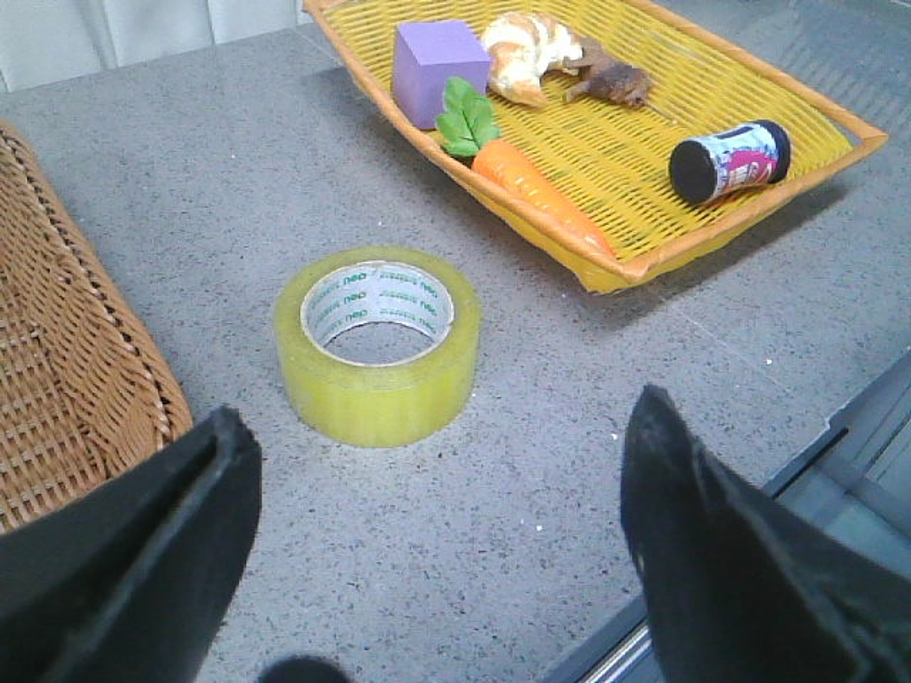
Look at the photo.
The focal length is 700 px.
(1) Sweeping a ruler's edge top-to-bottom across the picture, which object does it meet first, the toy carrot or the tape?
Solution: the toy carrot
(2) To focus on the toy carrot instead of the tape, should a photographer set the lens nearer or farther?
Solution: farther
